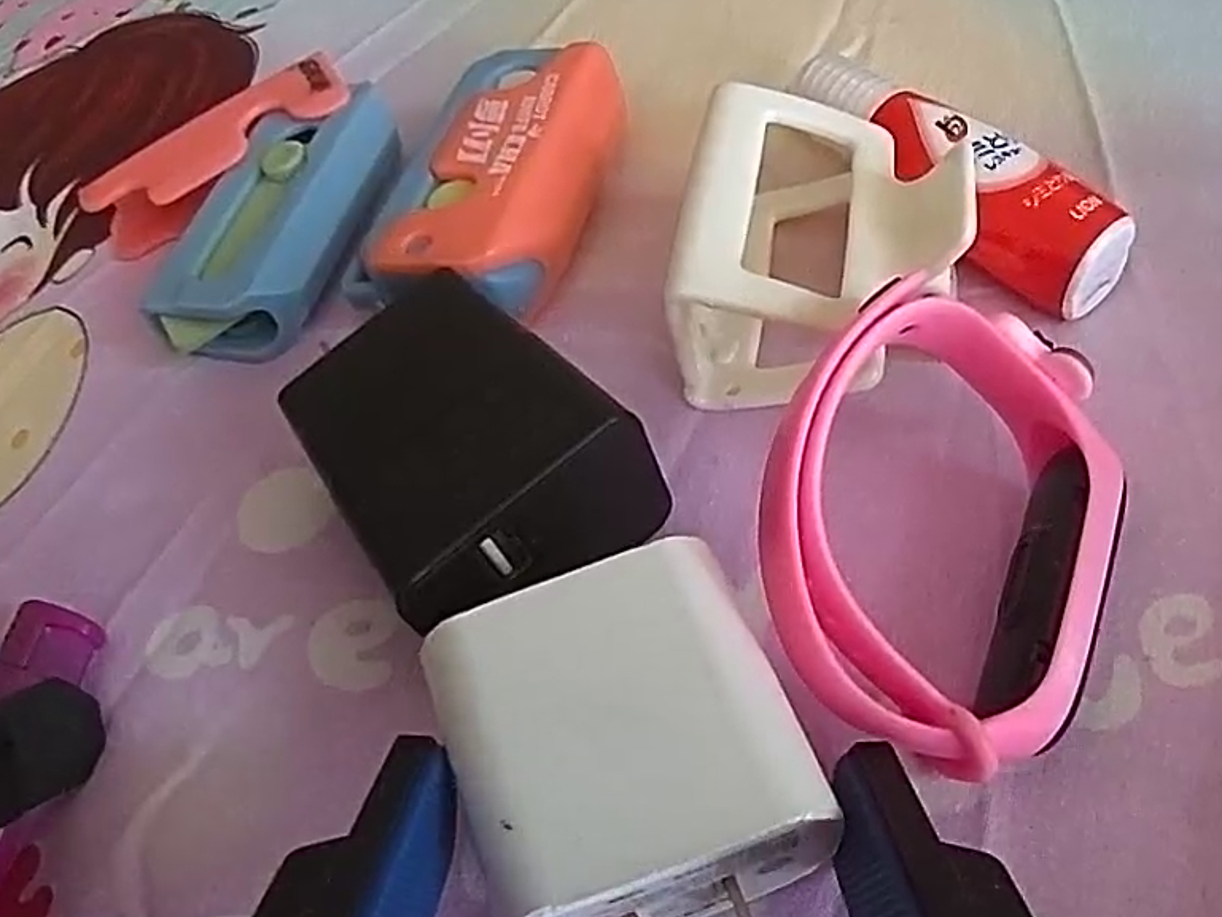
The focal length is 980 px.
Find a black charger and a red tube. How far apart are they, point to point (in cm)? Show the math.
Black charger: at (476, 448), depth ≈ 13.4 cm
Red tube: at (1027, 201), depth ≈ 15.2 cm
Difference across the image ≈ 9.9 cm
Depth difference = 15.2 - 13.4 = 1.8 cm
Distance = √(difference across the image² + depth difference²) = √(9.9² + 1.8²) = 10.1 cm
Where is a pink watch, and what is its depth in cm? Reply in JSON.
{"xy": [950, 542], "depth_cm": 14.2}
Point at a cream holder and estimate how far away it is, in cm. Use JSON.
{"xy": [799, 241], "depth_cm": 15.5}
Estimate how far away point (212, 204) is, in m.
0.192
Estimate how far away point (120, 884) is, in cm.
13.4
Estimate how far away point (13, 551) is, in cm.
17.4
